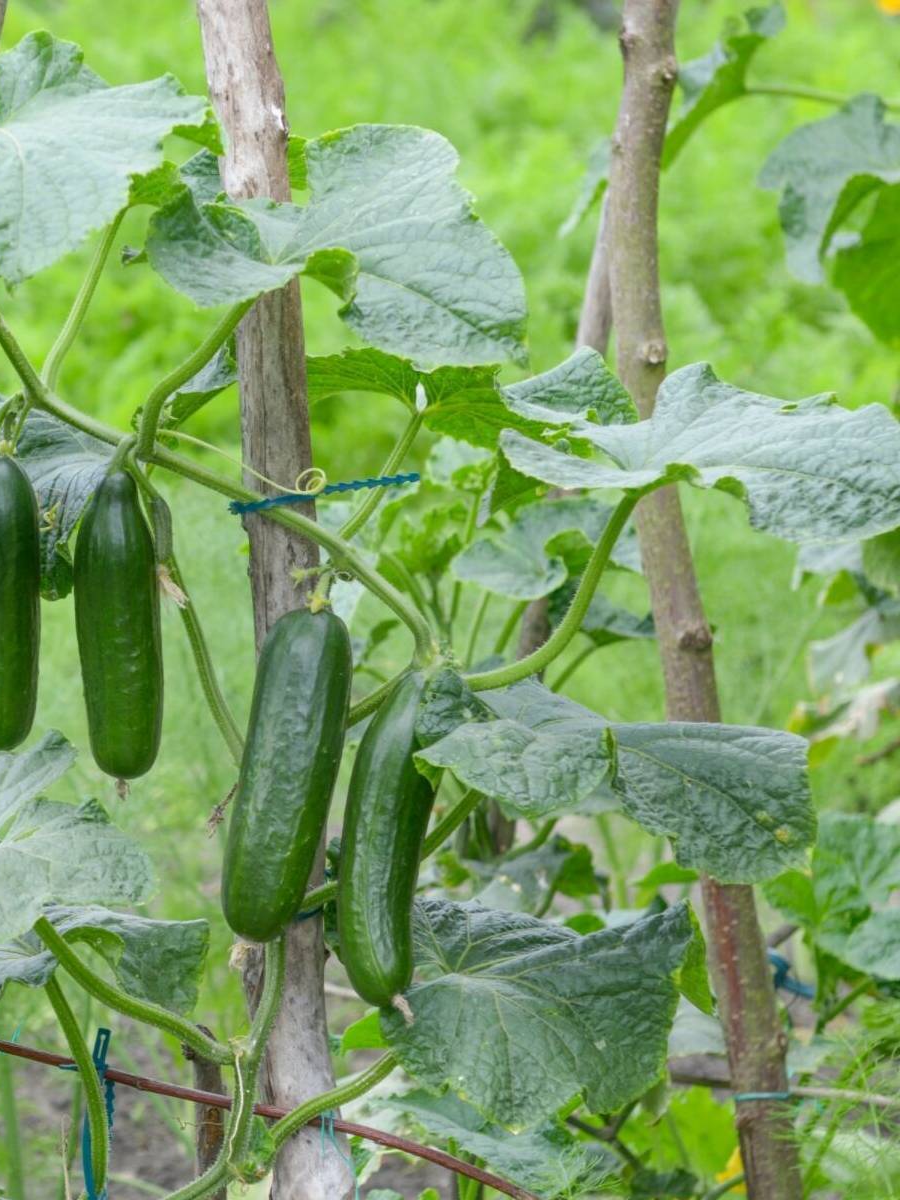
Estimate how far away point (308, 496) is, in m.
2.512
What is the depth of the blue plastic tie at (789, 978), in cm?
300.1
